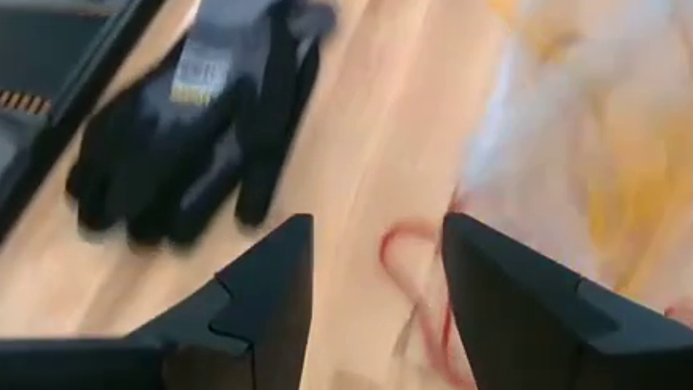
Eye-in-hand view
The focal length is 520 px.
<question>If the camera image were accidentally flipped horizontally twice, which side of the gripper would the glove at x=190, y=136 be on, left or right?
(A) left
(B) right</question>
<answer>A</answer>
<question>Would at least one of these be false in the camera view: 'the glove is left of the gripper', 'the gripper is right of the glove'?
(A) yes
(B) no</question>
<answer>B</answer>
